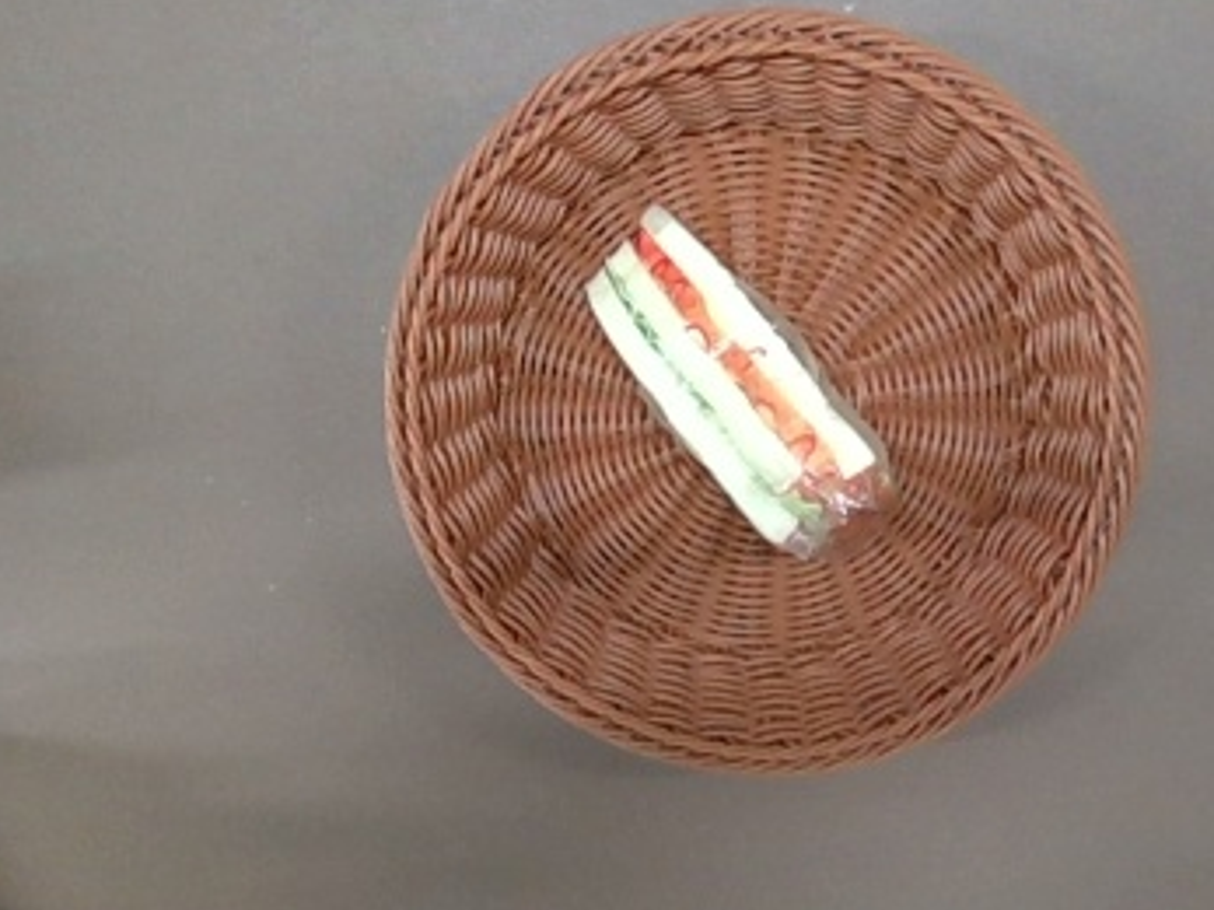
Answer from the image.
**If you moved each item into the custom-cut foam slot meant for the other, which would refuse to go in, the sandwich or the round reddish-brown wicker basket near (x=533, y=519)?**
The round reddish-brown wicker basket

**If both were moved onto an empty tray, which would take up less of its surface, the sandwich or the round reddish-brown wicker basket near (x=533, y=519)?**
The sandwich

